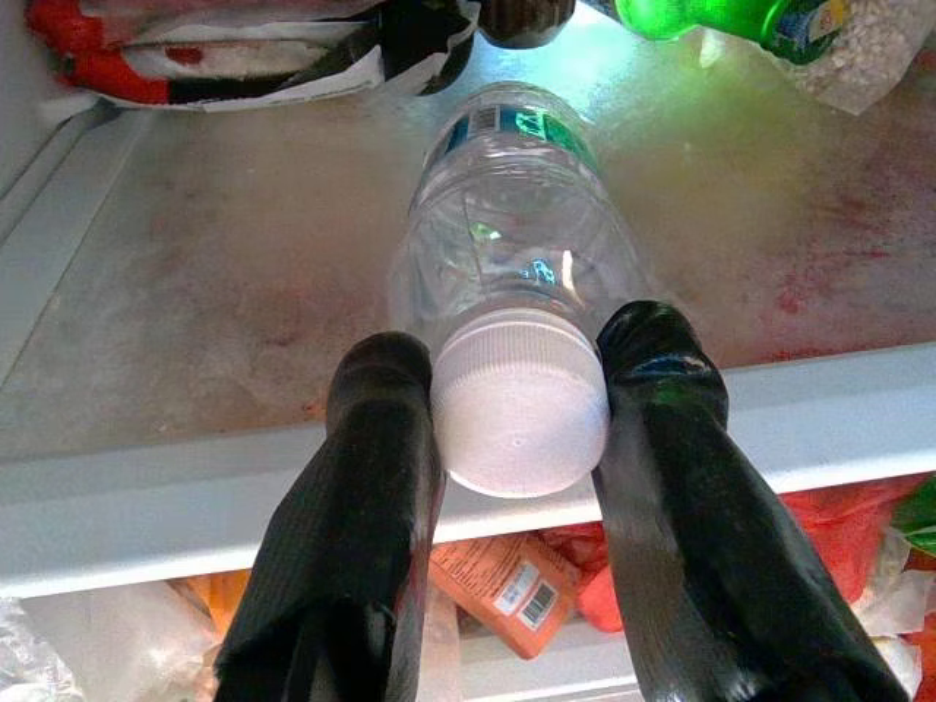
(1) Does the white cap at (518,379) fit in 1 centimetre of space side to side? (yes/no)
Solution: no
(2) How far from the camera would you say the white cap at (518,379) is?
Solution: 8.6 centimetres
